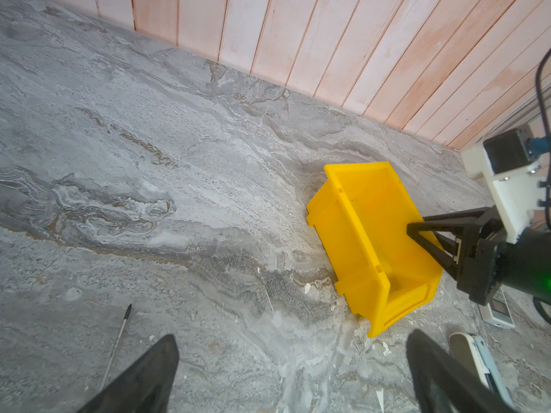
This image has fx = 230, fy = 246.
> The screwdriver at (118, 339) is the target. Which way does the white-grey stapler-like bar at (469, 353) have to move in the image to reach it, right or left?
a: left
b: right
a
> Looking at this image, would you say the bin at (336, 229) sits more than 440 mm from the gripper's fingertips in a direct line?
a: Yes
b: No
b
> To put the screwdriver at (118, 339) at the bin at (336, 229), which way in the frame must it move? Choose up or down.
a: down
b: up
b
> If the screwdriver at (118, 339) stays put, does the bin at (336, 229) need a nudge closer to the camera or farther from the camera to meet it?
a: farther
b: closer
b
